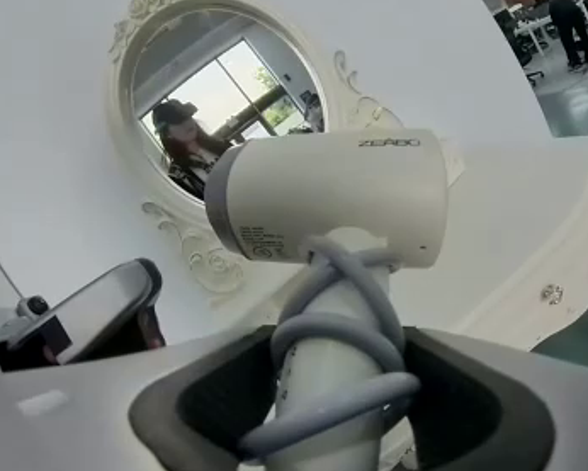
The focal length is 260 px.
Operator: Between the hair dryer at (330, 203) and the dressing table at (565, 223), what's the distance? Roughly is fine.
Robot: 356 mm
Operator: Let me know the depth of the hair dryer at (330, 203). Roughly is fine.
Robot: 100 mm
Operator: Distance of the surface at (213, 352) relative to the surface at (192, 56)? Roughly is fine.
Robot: 687 mm
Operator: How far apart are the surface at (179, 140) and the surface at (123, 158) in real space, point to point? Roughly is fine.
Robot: 141 mm
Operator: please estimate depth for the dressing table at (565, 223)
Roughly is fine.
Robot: 223 mm
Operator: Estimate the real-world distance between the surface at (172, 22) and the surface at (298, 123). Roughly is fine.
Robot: 412 mm
